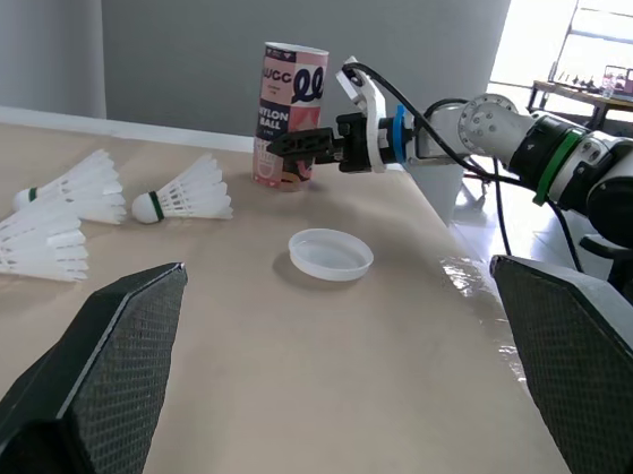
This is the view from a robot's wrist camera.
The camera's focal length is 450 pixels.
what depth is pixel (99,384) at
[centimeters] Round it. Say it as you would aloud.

Six centimetres.

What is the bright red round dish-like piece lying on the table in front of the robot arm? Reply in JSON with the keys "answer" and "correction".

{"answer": "a shallow round plastic piece that looks like a cap", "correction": "it is whitish and translucent, not bright red"}

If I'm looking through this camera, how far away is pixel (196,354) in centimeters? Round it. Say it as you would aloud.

Twenty-four centimetres.

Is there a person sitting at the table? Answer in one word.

No

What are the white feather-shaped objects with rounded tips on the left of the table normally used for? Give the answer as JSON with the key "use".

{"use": "being hit back and forth with rackets in badminton"}

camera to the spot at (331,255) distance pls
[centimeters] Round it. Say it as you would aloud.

Thirty-six centimetres.

